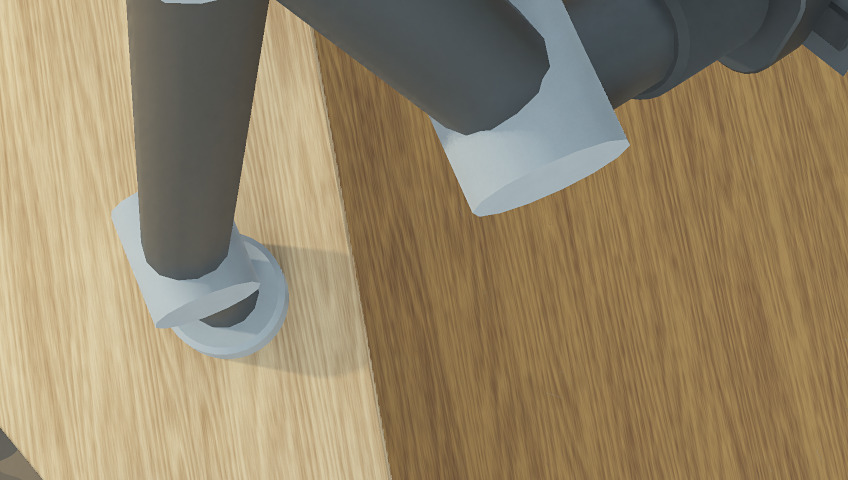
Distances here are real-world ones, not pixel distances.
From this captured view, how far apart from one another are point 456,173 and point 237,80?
0.083 metres

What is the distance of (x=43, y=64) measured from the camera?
104.2 cm

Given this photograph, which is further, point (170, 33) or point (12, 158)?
point (12, 158)

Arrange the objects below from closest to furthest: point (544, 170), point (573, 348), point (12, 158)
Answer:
point (544, 170), point (12, 158), point (573, 348)

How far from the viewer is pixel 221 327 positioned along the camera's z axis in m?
0.973

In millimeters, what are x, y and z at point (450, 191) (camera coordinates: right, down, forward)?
(30, -55, 1731)

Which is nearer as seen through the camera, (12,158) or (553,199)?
(12,158)

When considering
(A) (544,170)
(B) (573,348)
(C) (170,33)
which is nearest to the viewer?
(C) (170,33)

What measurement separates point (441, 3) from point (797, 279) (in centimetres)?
132.3

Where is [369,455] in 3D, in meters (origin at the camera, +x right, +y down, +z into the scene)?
(-0.035, 0.140, 0.993)

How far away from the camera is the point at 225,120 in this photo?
1.843ft

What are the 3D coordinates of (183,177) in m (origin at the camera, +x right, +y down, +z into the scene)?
(-0.097, -0.025, 0.619)

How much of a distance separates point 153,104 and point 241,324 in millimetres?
438

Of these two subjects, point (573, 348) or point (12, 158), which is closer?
point (12, 158)

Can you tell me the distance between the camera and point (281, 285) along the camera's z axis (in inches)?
38.59

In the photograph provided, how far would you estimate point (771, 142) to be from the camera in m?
1.740

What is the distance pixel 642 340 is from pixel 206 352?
0.820 metres

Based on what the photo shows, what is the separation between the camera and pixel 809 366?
1.693 meters

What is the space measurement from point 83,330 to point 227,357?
100 millimetres

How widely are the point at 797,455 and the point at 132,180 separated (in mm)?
930

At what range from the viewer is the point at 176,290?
79.6 cm

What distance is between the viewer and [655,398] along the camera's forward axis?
1687 millimetres

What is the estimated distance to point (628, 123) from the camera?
1745 millimetres
